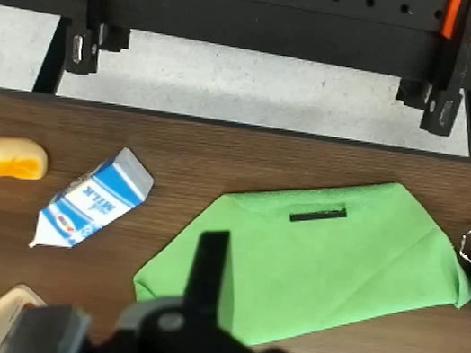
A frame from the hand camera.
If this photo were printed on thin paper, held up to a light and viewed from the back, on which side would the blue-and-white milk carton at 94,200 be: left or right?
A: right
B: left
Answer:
A: right
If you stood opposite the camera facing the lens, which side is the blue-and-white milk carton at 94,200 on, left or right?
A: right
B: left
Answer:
A: right
